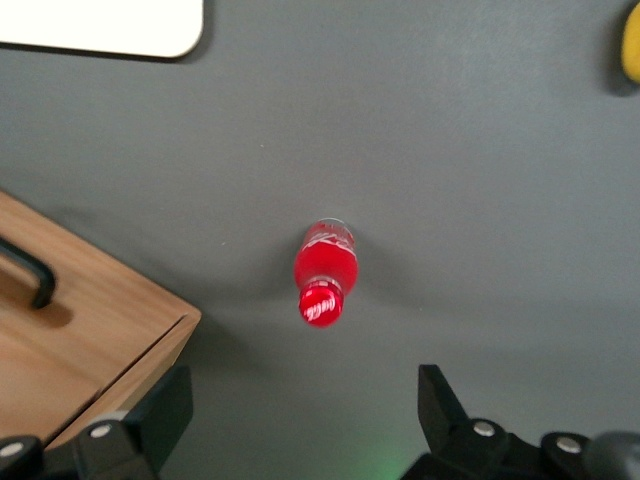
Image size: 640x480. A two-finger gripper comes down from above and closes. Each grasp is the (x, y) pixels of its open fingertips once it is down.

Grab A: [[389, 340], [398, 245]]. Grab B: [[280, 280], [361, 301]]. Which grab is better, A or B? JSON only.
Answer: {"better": "B", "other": "misses"}

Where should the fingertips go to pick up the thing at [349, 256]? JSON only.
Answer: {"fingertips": [[288, 268], [360, 297]]}

